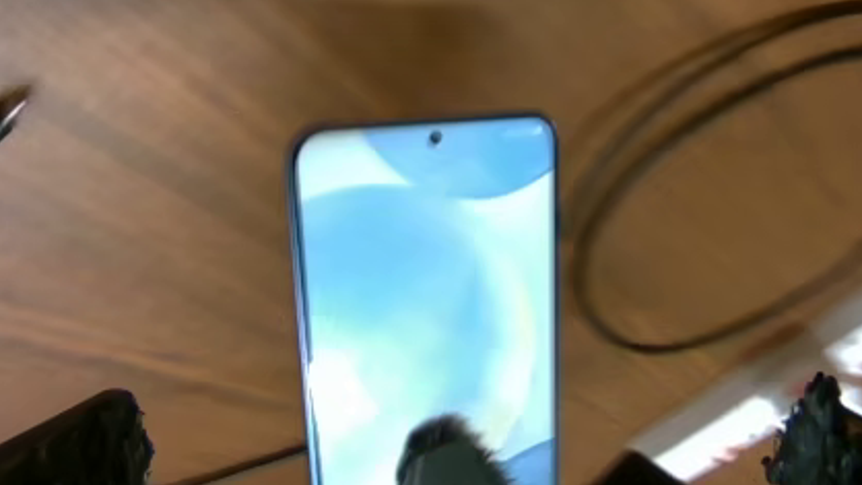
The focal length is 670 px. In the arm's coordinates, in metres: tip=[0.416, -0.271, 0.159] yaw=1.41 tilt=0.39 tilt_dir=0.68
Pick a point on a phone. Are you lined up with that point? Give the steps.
Phone: pixel (421, 195)
Going straight down, the gripper lands at: (375, 128)
Gap right in the image ~ 0.009 m
Gap up in the image ~ -0.019 m
Image right, in the arm's axes = (cos(yaw), sin(yaw)) = (cos(1.41), sin(1.41)) = (0.160, 0.987)
Image up, in the arm's axes = (-sin(yaw), cos(yaw)) = (-0.987, 0.160)
Move = gap right * image right + gap up * image up = 0.009 * (0.160, 0.987) + (-0.019) * (-0.987, 0.160) = (0.020, 0.006) m
New position = tip + move = (0.416, -0.271) + (0.020, 0.006) = (0.436, -0.265) m
Distance to move = sqrt(0.020**2 + 0.006**2) = 0.021 m
Lined up (within 0.02 m)? 0.021 >= 0.02, so no
